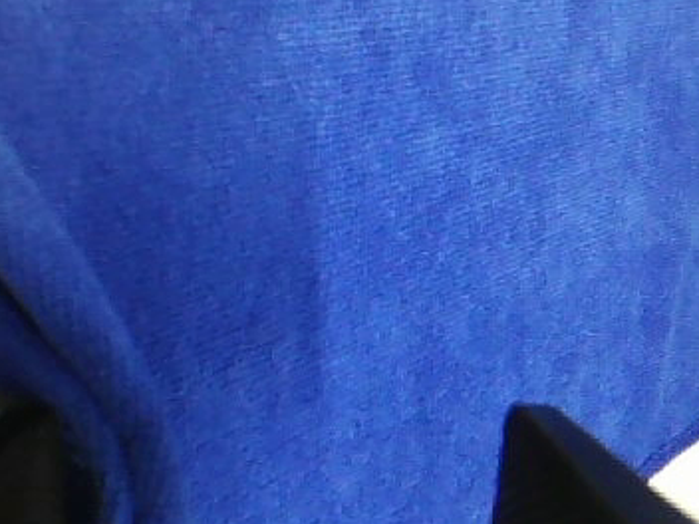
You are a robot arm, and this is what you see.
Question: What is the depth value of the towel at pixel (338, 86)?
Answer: 0.154 m

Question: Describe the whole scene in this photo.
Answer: A blue, soft-looking cloth fills nearly the whole view, with a thick fold running along the left side. Dark, blurry shapes that may be gripper fingers show at the lower left and lower right. A small patch of a pale surface is visible in the bottom right corner.

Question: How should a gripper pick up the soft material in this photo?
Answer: Pinch a raised fold or an edge gently and lift slowly so the fabric doesn't slip or snag.

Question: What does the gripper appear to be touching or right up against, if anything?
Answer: Possibly the blue fabric

